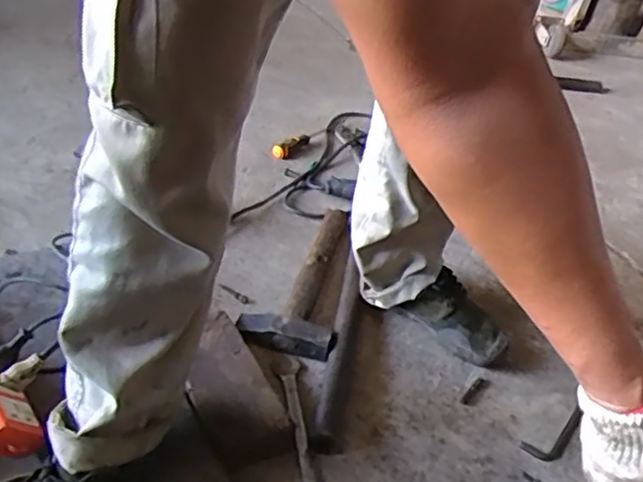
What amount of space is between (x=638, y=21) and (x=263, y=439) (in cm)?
187.9

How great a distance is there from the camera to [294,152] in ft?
4.221

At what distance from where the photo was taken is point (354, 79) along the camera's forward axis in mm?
1487

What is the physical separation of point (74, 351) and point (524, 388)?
0.626 metres

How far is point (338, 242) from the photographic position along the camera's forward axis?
3.390 ft

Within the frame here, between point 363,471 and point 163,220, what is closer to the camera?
point 163,220

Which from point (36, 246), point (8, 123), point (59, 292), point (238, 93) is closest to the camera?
point (238, 93)

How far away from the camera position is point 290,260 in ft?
3.391

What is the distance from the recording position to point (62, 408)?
2.020 feet

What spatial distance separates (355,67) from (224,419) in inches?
39.66

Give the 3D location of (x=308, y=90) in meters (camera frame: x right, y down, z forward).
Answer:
(-0.028, -0.342, 1.406)

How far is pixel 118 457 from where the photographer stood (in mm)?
598

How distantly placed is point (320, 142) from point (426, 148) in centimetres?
104.5

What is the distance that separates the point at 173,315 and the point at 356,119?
0.942m

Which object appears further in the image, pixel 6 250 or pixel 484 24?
pixel 6 250

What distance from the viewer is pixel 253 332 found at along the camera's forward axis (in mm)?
850

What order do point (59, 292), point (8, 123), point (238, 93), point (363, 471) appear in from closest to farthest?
1. point (238, 93)
2. point (363, 471)
3. point (59, 292)
4. point (8, 123)

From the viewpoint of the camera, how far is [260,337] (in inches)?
33.68

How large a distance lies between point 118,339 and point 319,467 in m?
0.318

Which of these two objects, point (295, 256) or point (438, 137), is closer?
point (438, 137)

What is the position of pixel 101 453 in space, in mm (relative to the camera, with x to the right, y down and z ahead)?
(-209, 202, 585)

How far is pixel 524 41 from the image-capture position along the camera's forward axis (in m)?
0.291

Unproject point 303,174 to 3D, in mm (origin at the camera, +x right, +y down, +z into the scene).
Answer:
(-35, -131, 1222)
